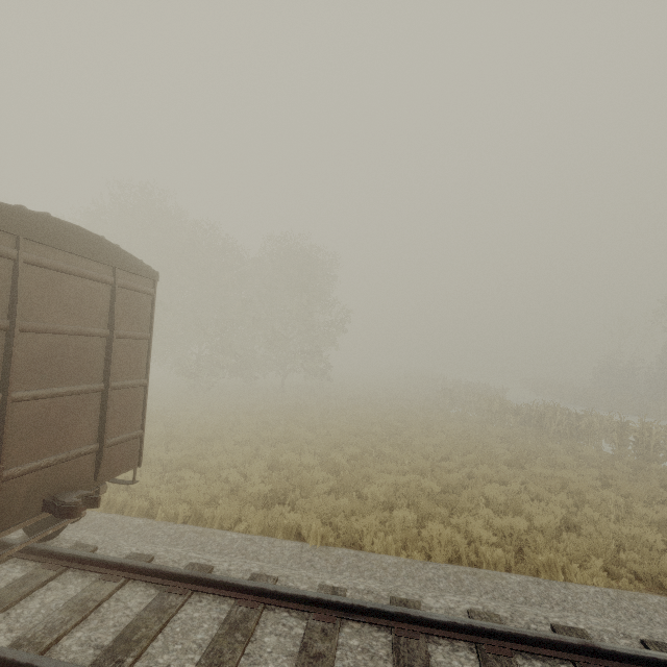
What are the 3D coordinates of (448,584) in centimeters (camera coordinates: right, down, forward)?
(184, 401, 534)

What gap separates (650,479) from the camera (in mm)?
11031

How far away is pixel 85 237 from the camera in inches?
192

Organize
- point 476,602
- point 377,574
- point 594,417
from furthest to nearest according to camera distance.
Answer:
point 594,417 > point 377,574 > point 476,602

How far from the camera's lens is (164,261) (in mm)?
25969

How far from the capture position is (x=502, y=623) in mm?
4328

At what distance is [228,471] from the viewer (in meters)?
9.94

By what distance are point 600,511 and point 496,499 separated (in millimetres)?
2481

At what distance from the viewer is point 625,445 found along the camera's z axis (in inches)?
622

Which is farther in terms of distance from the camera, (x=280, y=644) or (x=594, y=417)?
(x=594, y=417)

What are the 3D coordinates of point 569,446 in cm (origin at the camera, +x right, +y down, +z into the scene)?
(1079, 517, 1525)

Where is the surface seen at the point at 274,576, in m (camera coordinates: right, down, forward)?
(-0.88, 3.64, 4.99)

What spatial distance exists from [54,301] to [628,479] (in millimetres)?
16957

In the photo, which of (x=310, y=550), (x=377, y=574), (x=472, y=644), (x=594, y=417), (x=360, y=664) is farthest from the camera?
(x=594, y=417)

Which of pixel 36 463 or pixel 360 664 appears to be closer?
pixel 360 664

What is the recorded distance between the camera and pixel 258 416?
1880 centimetres

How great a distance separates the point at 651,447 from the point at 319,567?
15.7 meters

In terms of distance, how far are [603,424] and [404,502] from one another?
605 inches

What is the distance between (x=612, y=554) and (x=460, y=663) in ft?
17.2

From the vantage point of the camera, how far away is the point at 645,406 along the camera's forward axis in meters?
30.7

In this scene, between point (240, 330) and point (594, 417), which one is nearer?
point (594, 417)

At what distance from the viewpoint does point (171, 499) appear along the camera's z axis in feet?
26.2
